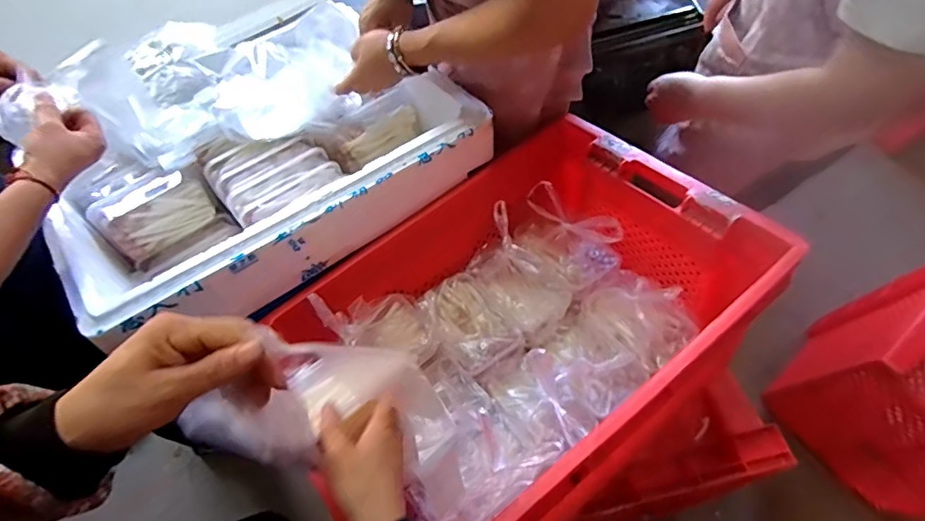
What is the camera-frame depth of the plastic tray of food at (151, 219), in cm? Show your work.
Edge pixels: (108, 242), (199, 179)
Real size parallel to the image plane: about 17.4 cm
Size in the image = sqrt((199 - 108)^2 + (242 - 179)^2) = 111 px
Focal length: about 530 px
Depth = focal length * real size / size in the image = 530 * 17.4 / 111 = 83.1 cm
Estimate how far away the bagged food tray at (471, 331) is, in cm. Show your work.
Edge pixels: (441, 282), (499, 360)
Real size parallel to the image plane: about 15.3 cm
Size in the image = sqrt((499 - 441)^2 + (360 - 282)^2) = 97 px
Depth = focal length * real size / size in the image = 530 * 15.3 / 97 = 83.6 cm
